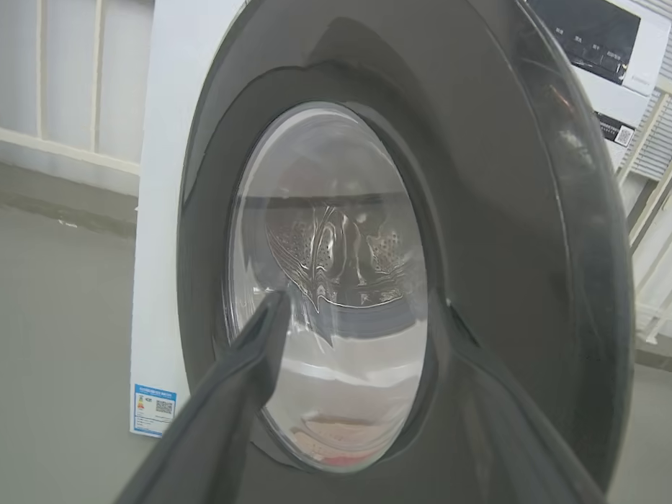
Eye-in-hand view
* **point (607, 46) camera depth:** 15.4 in
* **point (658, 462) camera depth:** 33.2 in
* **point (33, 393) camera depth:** 25.7 in
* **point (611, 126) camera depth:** 16.3 in
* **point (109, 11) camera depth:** 40.8 in
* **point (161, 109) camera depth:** 15.9 in
